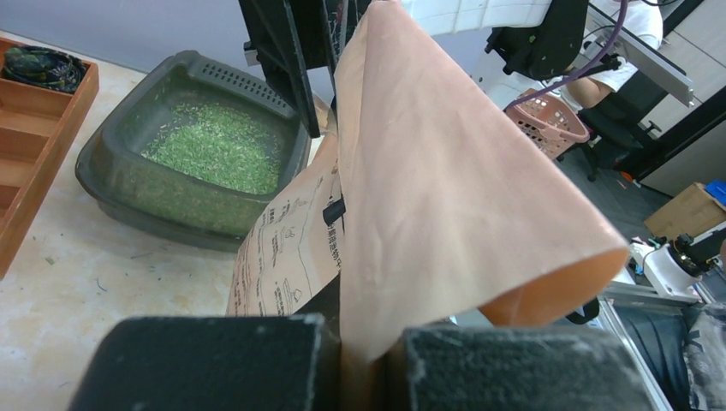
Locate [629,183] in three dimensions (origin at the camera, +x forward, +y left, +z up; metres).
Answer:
(3.343, -2.378, 0.200)

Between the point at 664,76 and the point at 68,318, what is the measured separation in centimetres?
100.4

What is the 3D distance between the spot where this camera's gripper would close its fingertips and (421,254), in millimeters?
76

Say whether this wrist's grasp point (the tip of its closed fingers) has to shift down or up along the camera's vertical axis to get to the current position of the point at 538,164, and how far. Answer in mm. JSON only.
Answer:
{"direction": "up", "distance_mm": 28}

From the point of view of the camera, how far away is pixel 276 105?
2.145ft

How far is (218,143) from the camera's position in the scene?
2.048 feet

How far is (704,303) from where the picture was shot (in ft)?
2.99

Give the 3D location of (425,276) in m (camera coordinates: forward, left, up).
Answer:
(0.072, -0.011, -0.014)

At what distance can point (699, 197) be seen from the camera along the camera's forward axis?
2685mm

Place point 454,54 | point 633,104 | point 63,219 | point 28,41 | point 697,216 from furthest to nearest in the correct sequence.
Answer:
point 633,104, point 697,216, point 454,54, point 28,41, point 63,219

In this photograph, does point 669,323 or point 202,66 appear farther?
point 669,323

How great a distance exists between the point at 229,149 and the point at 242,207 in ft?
0.75

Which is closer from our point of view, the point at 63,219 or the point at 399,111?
the point at 399,111

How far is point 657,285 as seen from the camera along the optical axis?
89.1 cm

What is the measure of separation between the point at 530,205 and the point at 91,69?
0.68 m

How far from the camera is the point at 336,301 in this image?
0.09 meters

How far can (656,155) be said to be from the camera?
128.59 inches

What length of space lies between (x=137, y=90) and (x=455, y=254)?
0.56m

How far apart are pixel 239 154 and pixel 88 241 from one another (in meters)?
0.26

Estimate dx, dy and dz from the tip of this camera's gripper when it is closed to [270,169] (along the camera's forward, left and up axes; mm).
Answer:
(494, 171, 83)

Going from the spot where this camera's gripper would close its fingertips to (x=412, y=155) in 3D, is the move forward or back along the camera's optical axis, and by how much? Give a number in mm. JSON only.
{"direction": "back", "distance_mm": 59}

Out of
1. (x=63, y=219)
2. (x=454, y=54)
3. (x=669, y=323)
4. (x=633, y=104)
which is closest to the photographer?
(x=63, y=219)

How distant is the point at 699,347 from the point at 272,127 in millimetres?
1083

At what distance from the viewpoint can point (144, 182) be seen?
407 millimetres

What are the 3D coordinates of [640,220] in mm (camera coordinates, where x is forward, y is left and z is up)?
(2895, -2148, -118)

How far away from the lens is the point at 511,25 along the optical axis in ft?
1.26

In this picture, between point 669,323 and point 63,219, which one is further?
point 669,323
